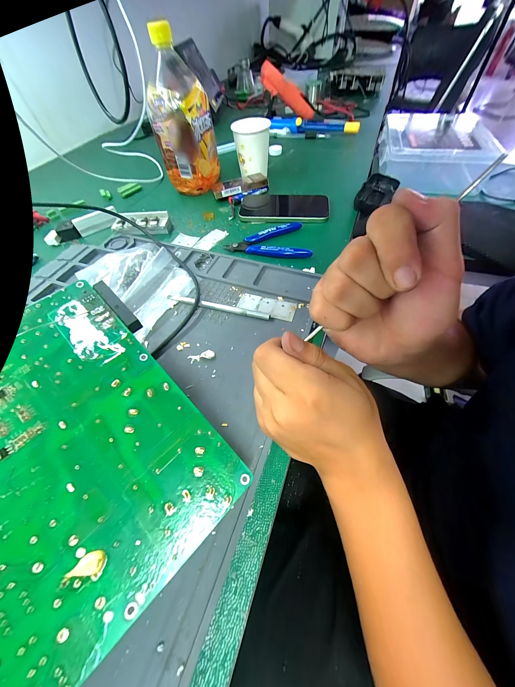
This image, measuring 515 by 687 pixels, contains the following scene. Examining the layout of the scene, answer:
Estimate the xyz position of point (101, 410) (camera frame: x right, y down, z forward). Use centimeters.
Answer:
(-10.8, 4.6, 16.5)

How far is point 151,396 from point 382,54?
7.392ft

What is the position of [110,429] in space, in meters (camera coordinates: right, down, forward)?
(-0.100, 0.057, 0.161)

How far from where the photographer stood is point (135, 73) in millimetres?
370

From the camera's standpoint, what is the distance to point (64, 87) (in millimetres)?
514

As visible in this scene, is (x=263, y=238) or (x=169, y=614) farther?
(x=263, y=238)

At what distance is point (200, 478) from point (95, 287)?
18.1 centimetres

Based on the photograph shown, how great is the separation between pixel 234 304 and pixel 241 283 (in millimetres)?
31

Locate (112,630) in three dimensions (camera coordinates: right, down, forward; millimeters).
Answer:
(-73, 144, 123)

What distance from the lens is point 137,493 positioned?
149 mm

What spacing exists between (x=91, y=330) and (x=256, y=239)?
10.02 inches

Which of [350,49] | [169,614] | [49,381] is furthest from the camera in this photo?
[350,49]

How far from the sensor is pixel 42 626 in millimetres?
121

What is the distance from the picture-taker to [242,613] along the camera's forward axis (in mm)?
147

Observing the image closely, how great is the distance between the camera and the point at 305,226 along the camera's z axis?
0.372 meters

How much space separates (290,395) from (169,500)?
0.100m

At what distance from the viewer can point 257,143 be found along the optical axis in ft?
1.341

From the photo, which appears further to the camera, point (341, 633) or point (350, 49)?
point (350, 49)

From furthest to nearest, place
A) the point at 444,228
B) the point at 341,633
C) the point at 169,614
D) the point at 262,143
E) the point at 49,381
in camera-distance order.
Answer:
the point at 262,143, the point at 341,633, the point at 49,381, the point at 169,614, the point at 444,228

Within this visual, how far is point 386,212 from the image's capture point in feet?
0.407

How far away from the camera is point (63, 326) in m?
0.186

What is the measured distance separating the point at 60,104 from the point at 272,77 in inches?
20.94
